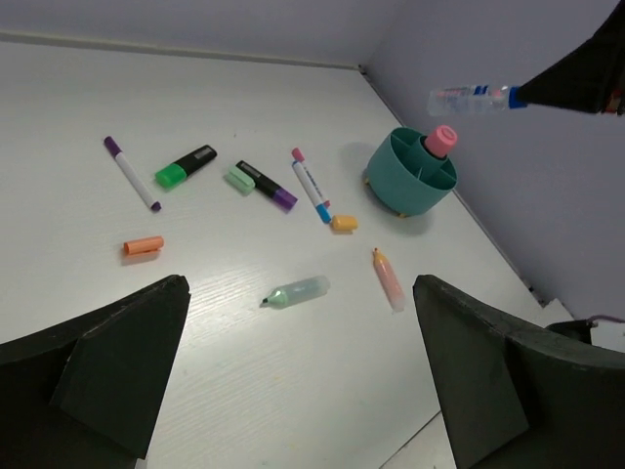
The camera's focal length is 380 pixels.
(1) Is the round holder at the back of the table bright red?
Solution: No, it's teal.
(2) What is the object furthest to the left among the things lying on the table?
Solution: A white and purple marker
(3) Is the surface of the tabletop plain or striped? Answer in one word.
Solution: Plain
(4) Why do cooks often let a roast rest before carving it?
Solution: So it keeps its juices
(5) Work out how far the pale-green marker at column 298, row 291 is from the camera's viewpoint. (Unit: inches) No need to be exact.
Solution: 19 inches
